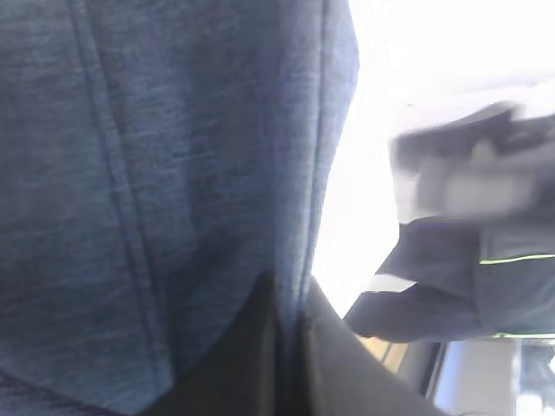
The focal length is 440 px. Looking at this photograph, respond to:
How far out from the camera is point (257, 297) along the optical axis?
10.2 cm

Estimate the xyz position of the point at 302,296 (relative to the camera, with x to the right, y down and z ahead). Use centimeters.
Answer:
(0.6, 2.0, 10.2)

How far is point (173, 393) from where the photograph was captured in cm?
6.9

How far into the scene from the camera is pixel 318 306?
0.10m

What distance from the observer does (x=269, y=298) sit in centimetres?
10.2

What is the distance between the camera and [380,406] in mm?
64

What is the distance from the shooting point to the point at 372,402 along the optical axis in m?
0.07

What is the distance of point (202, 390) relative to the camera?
0.07m

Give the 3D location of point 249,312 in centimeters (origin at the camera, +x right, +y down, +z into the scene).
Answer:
(-0.6, 2.2, 9.6)

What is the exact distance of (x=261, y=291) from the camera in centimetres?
10.5

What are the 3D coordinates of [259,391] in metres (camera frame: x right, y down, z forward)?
(-0.003, 0.028, 0.069)

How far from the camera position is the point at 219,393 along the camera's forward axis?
0.07 m
